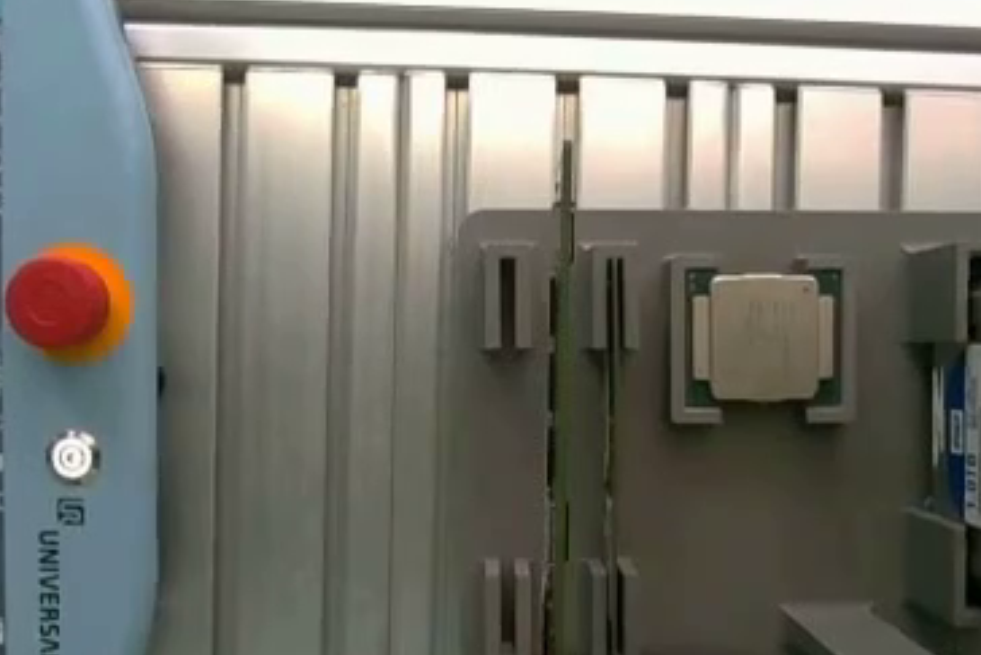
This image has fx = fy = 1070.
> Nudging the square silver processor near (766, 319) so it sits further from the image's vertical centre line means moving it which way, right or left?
Right.
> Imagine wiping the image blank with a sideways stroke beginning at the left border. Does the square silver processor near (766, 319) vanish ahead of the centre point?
No.
